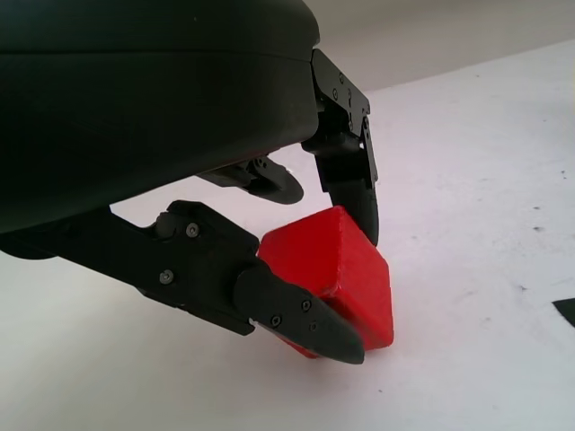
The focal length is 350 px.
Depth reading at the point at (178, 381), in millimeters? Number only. 174
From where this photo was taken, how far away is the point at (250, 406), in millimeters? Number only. 153
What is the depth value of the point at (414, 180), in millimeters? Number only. 235
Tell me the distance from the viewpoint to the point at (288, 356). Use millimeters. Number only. 166
